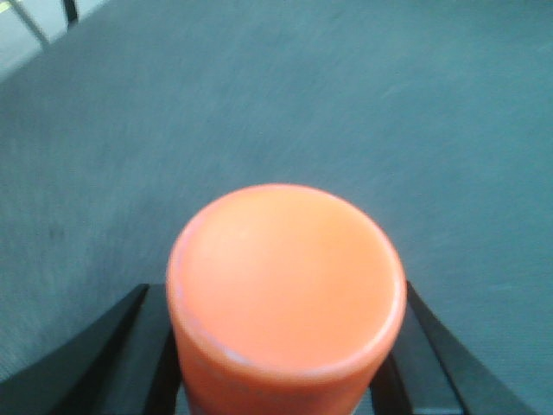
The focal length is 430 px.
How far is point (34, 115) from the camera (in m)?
0.255
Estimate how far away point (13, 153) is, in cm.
23.5
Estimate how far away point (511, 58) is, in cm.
34.7
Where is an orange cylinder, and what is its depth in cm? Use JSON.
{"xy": [287, 280], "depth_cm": 7.7}
